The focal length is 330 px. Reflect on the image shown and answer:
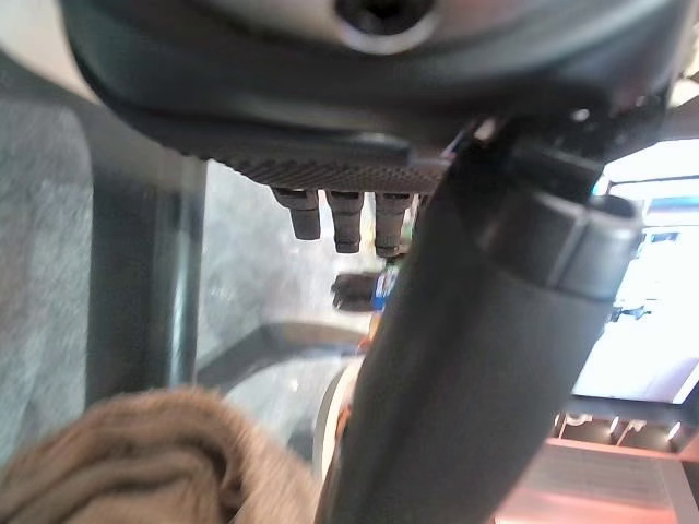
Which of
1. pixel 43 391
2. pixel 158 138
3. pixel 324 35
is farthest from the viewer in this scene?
pixel 43 391

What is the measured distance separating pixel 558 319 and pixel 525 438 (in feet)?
0.087

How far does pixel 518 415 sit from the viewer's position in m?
0.063

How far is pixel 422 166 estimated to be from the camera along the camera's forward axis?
2.65 inches

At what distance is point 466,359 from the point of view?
0.202ft

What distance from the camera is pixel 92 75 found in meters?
0.054

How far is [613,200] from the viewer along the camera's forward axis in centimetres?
5.6

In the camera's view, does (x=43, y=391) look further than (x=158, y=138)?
Yes

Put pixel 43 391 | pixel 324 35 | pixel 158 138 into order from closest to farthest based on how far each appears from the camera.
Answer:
1. pixel 324 35
2. pixel 158 138
3. pixel 43 391

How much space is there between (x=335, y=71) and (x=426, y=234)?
33 millimetres

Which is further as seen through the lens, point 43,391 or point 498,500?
point 43,391

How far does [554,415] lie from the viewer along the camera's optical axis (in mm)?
64

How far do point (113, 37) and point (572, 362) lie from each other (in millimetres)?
91

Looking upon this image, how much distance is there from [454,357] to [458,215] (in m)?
0.027

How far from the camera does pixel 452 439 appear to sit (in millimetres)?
66

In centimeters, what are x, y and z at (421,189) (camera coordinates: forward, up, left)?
(8.3, 2.1, -1.4)

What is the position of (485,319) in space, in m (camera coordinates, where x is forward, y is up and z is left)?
(0.059, -0.008, -0.022)

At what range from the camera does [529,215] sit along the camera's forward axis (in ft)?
0.173

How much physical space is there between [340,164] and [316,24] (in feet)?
0.100

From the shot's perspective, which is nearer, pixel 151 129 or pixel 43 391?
pixel 151 129

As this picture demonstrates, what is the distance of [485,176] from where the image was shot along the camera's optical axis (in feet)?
0.192

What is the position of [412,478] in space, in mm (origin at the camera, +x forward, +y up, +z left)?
(72, -44, -10)
